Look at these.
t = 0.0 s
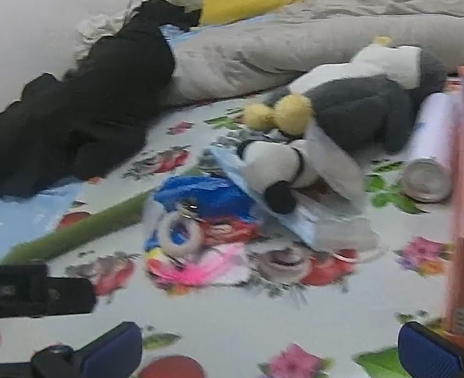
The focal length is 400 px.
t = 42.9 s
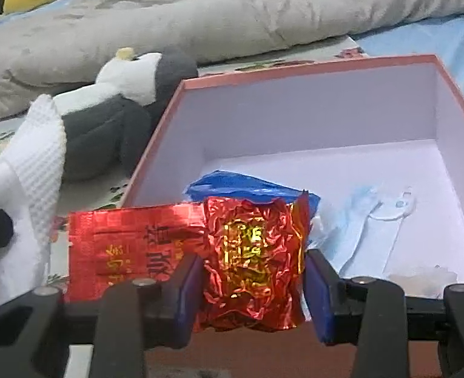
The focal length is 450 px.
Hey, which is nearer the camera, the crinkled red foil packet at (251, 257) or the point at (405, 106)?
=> crinkled red foil packet at (251, 257)
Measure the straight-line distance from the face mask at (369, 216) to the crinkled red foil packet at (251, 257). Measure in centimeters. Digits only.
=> 34.1
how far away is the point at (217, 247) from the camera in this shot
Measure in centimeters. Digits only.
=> 14.8
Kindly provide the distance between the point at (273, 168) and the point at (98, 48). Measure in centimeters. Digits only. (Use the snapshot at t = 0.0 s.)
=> 56.6
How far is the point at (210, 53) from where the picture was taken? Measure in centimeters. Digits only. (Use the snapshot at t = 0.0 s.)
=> 90.1
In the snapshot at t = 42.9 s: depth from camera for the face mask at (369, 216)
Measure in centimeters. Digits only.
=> 45.7
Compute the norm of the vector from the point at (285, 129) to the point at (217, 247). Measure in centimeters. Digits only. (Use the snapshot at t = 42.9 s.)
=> 42.0
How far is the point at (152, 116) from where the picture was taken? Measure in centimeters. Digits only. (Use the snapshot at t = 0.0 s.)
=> 85.8
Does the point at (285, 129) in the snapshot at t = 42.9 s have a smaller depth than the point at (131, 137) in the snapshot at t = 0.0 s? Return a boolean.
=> True
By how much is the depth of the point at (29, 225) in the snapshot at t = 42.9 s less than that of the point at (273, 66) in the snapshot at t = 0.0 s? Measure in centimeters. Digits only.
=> 58.5
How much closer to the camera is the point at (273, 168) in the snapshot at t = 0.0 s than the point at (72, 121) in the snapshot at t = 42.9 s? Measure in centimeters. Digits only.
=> 12.3
